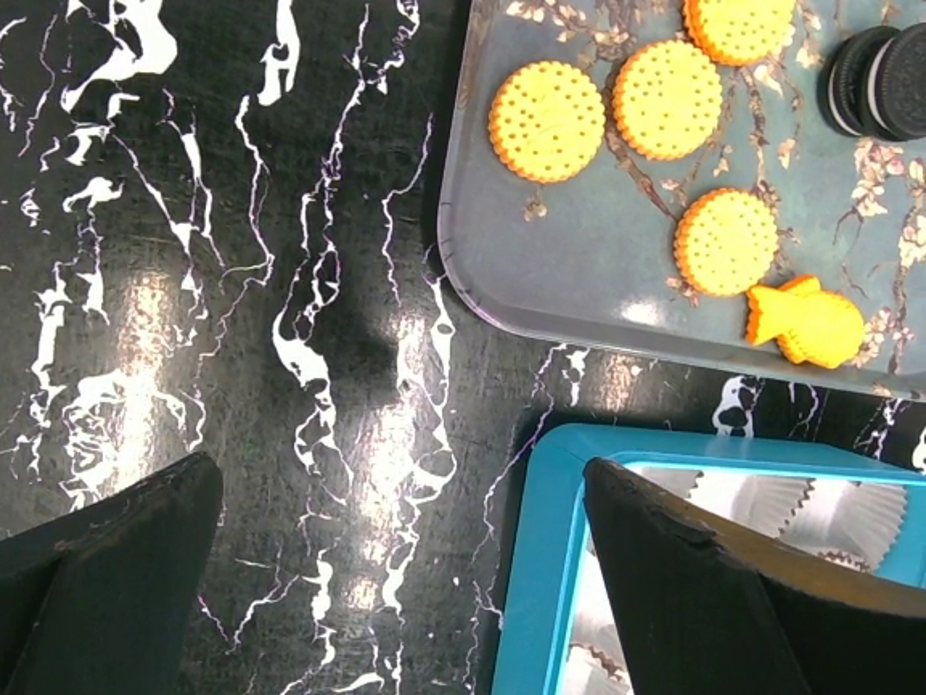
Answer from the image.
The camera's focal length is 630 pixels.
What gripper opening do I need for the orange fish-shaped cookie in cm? 5.4 centimetres.
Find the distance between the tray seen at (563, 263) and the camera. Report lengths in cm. 27.9 centimetres.
